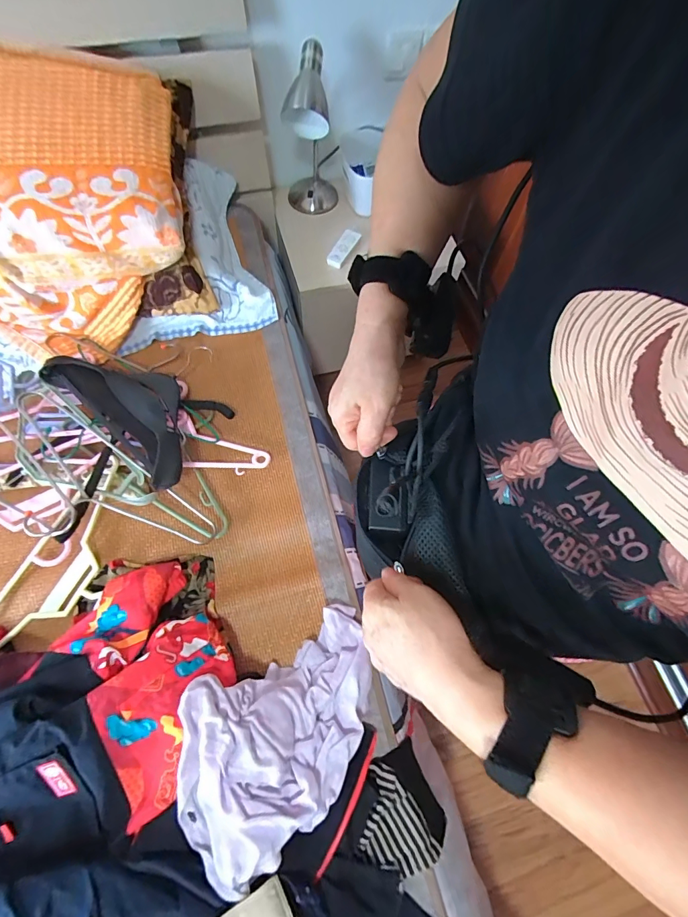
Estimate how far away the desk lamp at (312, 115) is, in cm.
100.5
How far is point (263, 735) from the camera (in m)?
0.50
